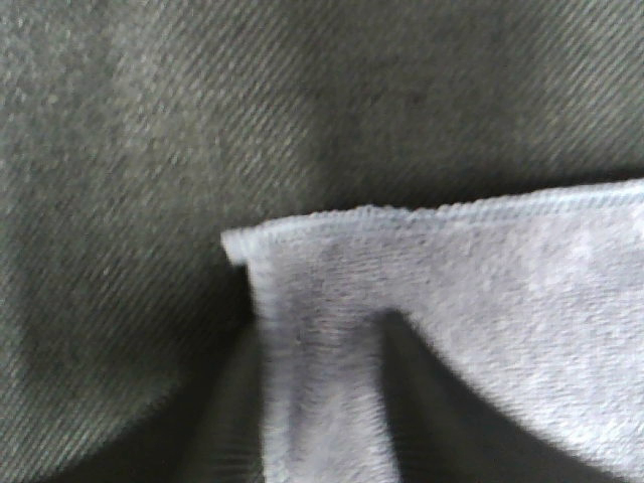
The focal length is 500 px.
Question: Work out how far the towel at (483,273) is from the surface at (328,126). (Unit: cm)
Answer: 5.1 cm

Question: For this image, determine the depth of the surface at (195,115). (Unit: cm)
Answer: 11.6 cm

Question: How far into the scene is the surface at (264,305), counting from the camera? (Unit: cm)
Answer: 11.8 cm

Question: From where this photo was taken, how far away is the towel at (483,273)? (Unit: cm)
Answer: 11.9 cm

